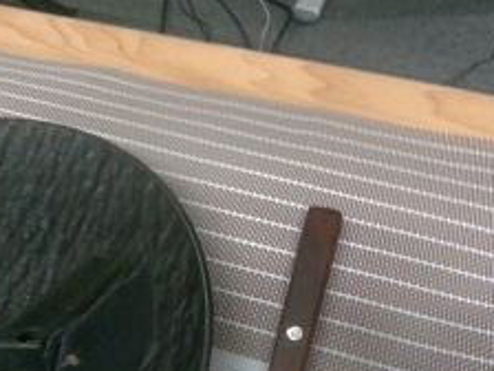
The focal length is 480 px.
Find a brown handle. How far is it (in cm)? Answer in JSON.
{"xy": [325, 219], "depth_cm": 21.4}
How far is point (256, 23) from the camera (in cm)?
125.6
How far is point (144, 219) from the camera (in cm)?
20.0
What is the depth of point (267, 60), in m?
0.309
